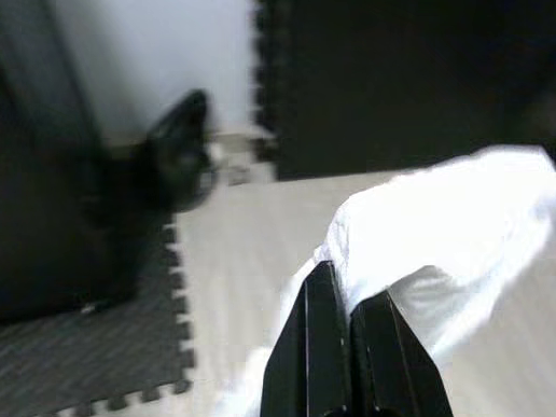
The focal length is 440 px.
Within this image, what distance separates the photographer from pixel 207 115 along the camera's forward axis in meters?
0.989

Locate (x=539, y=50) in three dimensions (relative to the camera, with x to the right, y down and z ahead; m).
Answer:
(0.501, -0.304, 0.828)

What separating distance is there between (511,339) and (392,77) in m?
0.566

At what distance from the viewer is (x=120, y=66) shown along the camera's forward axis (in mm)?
884

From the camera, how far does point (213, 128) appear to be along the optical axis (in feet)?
3.361

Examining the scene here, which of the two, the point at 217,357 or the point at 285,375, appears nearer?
the point at 285,375

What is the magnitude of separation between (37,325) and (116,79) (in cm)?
49.6

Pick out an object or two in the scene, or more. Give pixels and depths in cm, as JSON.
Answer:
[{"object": "crumpled white plastic bag", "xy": [459, 219], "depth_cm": 11.0}]

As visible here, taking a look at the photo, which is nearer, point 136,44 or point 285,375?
point 285,375

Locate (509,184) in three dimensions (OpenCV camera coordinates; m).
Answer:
(0.067, -0.007, 0.124)

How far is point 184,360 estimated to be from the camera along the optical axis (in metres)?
0.779

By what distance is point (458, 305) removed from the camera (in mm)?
102

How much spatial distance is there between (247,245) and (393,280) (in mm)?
864

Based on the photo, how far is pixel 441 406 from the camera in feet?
0.218

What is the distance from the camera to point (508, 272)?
11.1cm

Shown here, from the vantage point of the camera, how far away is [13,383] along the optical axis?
76.8 cm

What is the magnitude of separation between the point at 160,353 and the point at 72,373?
151 mm

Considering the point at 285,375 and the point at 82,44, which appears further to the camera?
the point at 82,44
